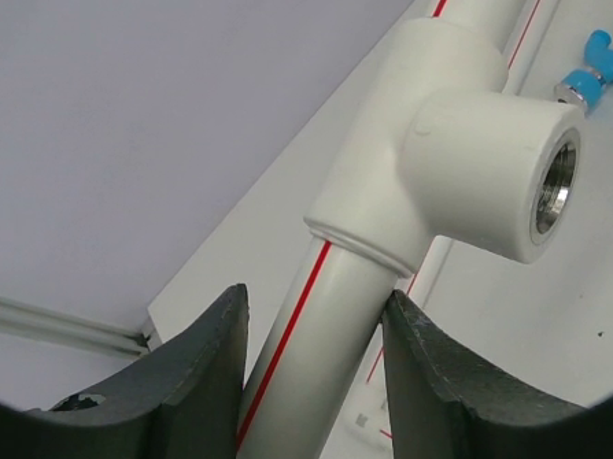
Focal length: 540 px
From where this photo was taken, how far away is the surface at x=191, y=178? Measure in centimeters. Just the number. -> 69.3
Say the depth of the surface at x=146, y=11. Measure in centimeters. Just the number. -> 55.0
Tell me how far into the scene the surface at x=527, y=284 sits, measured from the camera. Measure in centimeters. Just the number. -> 47.9
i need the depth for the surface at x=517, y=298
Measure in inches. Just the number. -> 18.9
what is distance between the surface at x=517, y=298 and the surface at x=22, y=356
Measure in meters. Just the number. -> 0.563
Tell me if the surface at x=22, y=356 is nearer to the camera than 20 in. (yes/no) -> no
